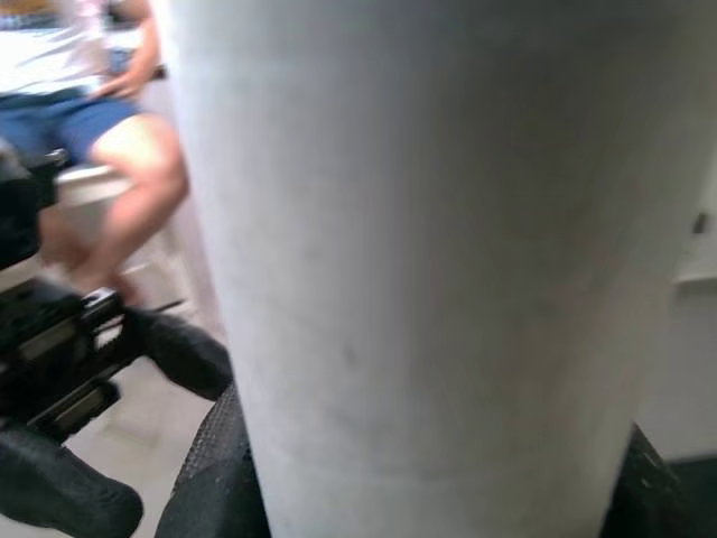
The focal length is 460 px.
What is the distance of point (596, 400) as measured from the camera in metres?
0.06

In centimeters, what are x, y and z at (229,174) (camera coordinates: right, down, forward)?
(-1.6, -1.1, 5.2)

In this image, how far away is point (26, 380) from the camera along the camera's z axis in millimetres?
184

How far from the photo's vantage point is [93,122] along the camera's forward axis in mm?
897

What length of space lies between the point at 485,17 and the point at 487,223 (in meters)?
0.02

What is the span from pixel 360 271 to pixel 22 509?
15.3 cm

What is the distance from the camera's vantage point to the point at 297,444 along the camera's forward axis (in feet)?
0.21

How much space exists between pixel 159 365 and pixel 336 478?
6.97 inches

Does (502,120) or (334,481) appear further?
(334,481)

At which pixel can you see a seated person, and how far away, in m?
(112, 146), 0.882 m

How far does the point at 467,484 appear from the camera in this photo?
6.2 centimetres

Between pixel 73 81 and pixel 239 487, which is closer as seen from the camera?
pixel 239 487

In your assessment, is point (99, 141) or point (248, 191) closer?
point (248, 191)

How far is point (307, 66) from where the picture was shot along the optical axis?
1.74 inches

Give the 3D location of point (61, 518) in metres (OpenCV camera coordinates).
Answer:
(-0.089, 0.073, 0.131)

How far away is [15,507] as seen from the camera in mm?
137

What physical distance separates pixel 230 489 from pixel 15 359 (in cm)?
16.6

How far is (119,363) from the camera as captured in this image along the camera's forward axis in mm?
214
